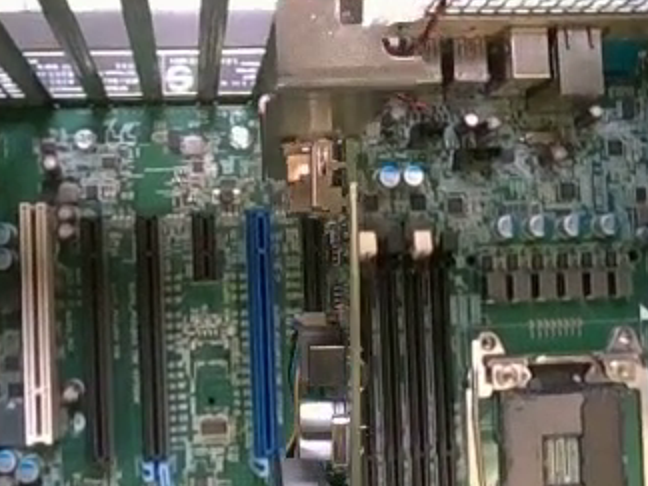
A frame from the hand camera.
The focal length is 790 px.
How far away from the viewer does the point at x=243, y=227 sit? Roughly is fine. Roughly 30cm
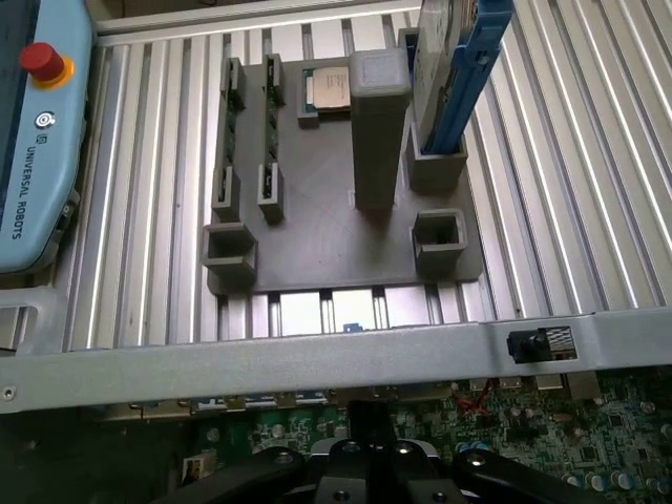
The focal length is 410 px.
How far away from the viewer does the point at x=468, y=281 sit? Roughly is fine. Roughly 31cm
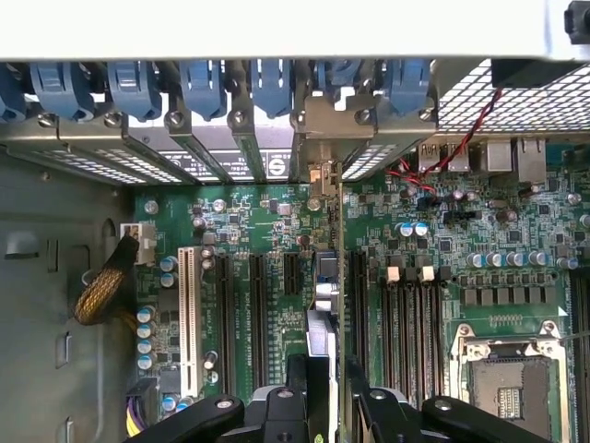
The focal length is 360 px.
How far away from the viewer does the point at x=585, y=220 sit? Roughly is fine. Roughly 23cm
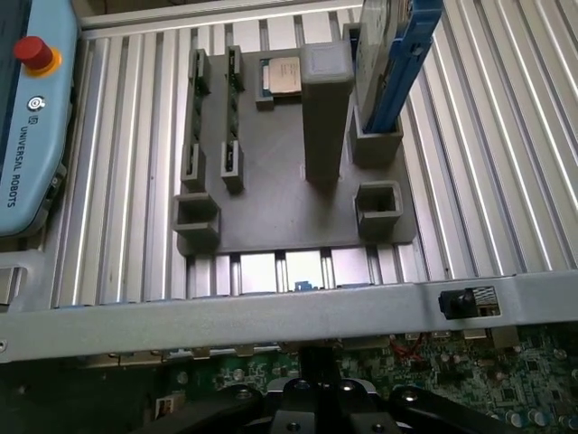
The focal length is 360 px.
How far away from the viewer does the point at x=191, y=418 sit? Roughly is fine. Roughly 9cm
